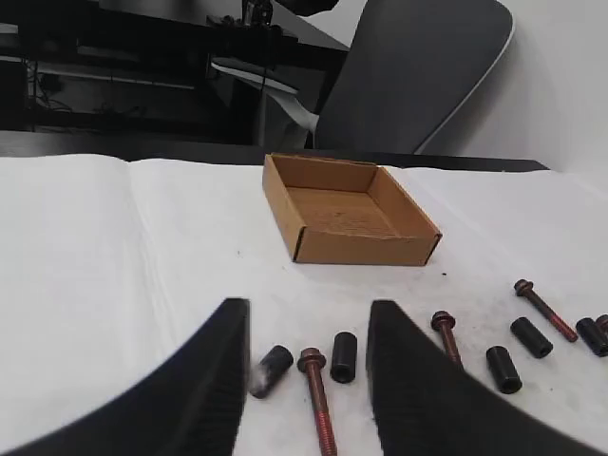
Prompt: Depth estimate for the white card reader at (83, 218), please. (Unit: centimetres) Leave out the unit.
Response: not visible

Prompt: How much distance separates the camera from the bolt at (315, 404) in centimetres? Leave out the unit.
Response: 30.0

